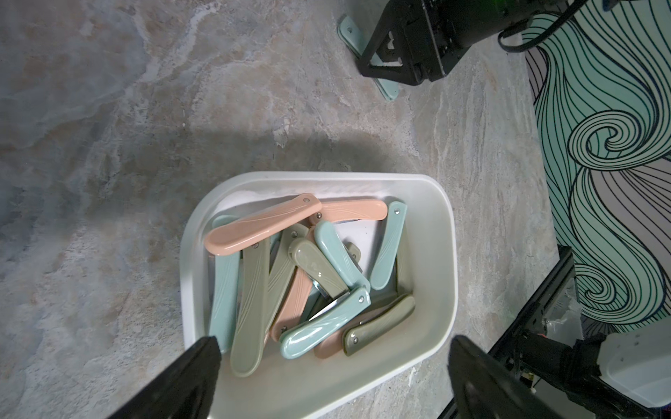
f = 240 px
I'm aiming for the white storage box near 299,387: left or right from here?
left
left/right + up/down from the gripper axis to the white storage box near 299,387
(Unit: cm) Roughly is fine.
left by 2 and down by 11
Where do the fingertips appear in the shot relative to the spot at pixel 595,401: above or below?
above
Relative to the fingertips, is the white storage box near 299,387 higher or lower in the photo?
lower
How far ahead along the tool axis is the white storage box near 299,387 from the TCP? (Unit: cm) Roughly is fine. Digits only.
5
